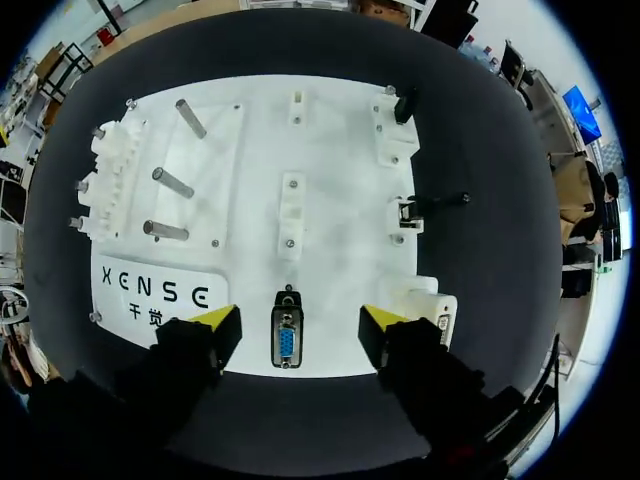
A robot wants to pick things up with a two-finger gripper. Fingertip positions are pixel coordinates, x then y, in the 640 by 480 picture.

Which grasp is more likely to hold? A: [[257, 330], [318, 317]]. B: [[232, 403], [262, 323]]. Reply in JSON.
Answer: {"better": "A", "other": "finger_hits_object"}

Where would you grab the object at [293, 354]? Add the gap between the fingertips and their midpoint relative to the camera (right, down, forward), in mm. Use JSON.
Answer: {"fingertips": [[256, 321], [318, 323]], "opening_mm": 38, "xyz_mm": [-13, 55, 122]}

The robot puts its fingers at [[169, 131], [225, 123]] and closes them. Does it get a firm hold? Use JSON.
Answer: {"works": true}

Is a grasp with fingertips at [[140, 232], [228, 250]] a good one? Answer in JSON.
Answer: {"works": false, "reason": "off_balance"}

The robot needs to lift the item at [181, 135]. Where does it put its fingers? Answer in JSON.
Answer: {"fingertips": [[147, 182], [234, 178]]}

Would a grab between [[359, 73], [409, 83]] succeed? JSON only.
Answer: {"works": false, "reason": "misses"}

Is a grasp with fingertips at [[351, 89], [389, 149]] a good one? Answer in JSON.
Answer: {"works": false, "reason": "misses"}

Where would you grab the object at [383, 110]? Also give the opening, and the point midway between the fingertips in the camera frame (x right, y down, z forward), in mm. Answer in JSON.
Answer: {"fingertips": [[370, 106], [425, 125]], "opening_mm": 47, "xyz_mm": [69, -90, 131]}

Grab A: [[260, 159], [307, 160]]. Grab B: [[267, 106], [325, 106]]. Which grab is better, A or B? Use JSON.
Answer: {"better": "B", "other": "misses"}

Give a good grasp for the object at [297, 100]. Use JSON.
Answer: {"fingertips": [[276, 107], [318, 111]]}

